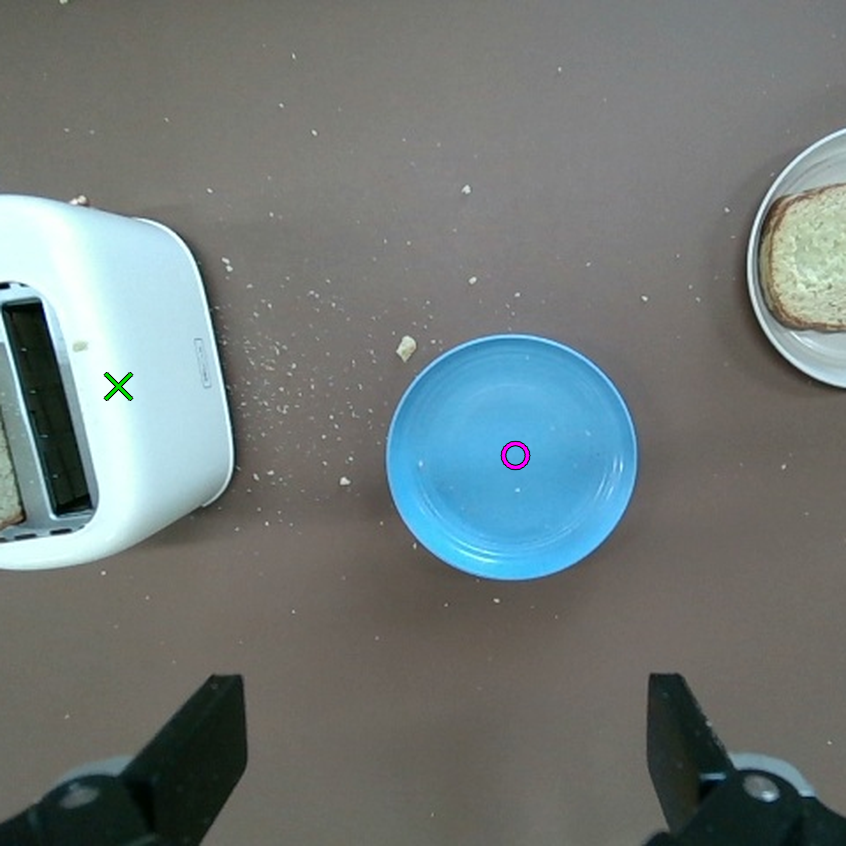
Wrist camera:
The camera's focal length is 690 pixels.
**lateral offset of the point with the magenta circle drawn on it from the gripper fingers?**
right: 28 mm

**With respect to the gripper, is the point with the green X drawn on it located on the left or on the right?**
left

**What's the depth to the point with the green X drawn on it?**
401 mm

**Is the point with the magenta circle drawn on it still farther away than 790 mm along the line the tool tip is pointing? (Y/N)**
N

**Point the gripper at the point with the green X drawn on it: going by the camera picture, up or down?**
up

